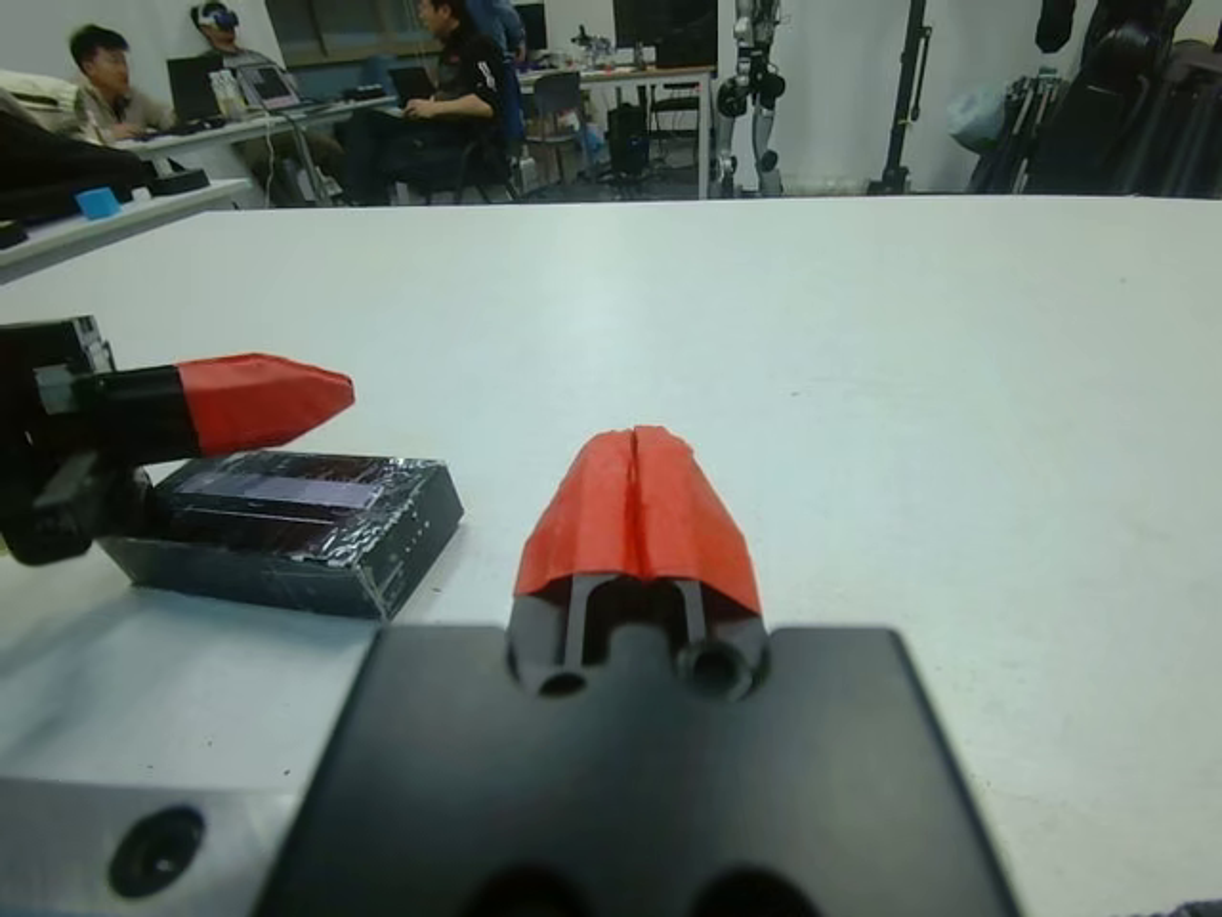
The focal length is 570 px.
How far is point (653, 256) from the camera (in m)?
0.489
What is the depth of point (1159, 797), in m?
0.122
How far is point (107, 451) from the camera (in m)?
0.171
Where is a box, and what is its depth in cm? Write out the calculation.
Location: (289, 558)
Edge pixels: (143, 522), (448, 542)
Apparent size = √((448 − 143)² + (542 − 522)²) = 306 px
Physical size ≈ 10.3 cm
Depth = focal length × physical size ÷ apparent size = 570 × 10.3 ÷ 306 = 19.2 cm
